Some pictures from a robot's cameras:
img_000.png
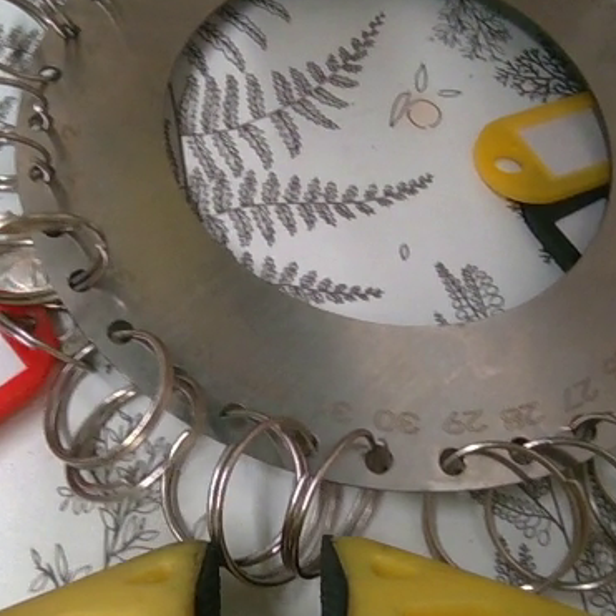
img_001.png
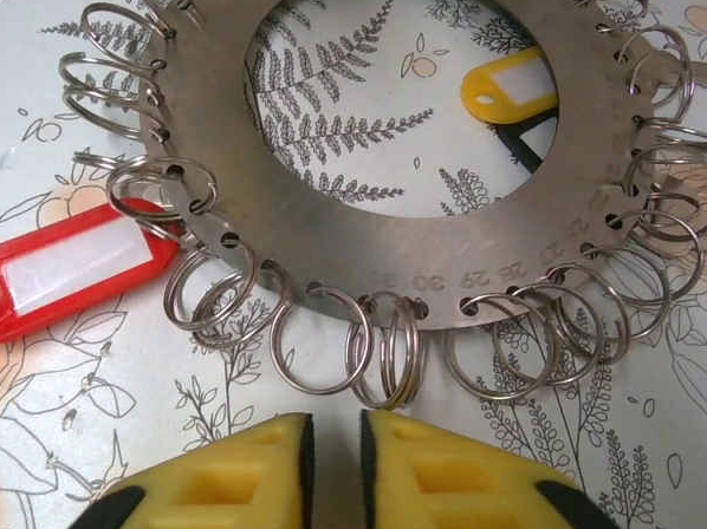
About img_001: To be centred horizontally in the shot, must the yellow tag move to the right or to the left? Left.
